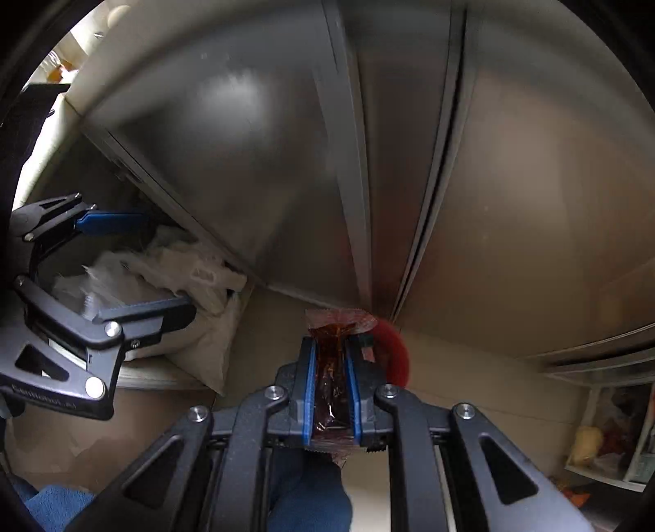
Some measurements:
what is distance of the spot @ column 197, row 327 to the camera
[cm]
55.8 centimeters

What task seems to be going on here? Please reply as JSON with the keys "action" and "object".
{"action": "gripping and holding", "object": "clear plastic package with dark reddish-brown contents"}

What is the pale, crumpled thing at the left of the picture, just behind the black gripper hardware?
It looks like a bundle of whitish plastic bags.

If I'm looking through this camera, how far away is pixel column 205, row 333? [cm]
57.9 centimeters

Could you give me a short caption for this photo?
Gripper holding a plastic-wrapped package near metal cabinets

Which is closer to where the photo was taken from, pixel column 212, row 83 or pixel column 454, row 448?
Pixel column 454, row 448

